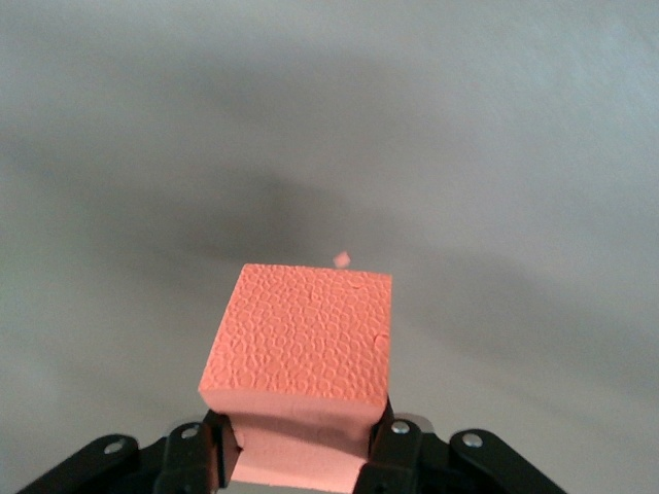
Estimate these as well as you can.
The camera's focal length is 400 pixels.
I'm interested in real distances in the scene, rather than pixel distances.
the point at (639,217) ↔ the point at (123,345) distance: 18 inches
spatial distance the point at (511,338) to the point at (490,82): 7 inches
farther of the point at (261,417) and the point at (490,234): the point at (490,234)
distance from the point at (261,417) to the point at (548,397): 11 inches
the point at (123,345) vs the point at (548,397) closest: the point at (548,397)
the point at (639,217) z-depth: 10 inches
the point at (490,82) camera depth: 10 inches
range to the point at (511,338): 12 inches
